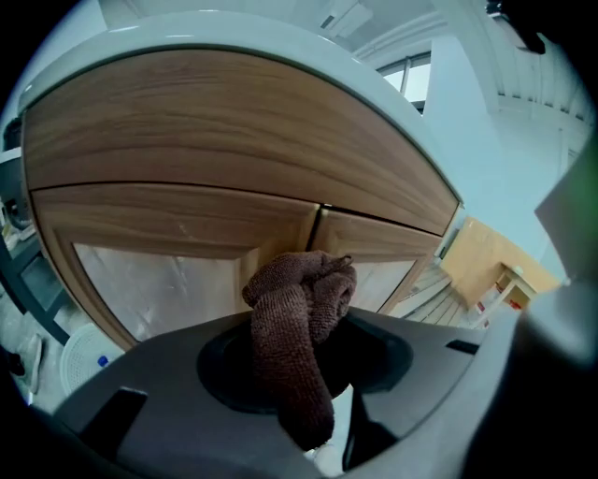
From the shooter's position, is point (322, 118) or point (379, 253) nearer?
point (322, 118)

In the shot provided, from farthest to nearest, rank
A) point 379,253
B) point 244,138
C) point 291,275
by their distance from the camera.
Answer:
point 379,253 → point 291,275 → point 244,138

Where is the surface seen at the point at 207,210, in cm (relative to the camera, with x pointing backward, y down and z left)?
(-7.3, -1.6, 5.4)

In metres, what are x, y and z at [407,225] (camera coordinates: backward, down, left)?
(-0.146, -0.016, -0.128)

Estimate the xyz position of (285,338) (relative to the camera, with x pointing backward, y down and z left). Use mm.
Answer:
(-59, 47, 7)

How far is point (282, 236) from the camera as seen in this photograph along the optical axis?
0.097 meters

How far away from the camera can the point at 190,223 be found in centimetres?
7.3

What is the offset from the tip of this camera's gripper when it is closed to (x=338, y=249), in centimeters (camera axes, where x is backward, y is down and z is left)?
(-1.3, -4.4, -2.6)

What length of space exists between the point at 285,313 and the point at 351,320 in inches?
1.45

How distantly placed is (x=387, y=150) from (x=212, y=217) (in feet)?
0.435

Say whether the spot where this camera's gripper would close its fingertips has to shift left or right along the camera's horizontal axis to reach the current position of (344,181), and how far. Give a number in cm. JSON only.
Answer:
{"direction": "right", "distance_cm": 2.2}

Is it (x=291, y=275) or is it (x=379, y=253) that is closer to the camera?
(x=291, y=275)

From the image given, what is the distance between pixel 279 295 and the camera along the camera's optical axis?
7.2 centimetres

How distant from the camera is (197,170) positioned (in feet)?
0.201

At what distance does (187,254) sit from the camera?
8.2 cm

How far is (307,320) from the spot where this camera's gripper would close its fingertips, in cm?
4.2

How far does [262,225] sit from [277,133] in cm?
5.5

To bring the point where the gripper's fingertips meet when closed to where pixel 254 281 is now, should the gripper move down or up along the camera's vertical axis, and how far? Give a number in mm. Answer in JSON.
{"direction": "up", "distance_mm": 28}

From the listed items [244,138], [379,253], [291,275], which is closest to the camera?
[244,138]

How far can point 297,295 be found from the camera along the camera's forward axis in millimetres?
73

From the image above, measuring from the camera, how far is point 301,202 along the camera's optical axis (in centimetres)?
9.1

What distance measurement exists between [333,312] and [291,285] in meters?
0.028

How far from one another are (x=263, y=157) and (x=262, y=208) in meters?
0.029

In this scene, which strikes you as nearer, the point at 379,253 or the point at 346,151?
the point at 346,151

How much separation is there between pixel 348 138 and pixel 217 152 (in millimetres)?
79

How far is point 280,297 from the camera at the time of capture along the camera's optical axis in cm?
7.1

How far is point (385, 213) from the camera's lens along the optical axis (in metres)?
0.122
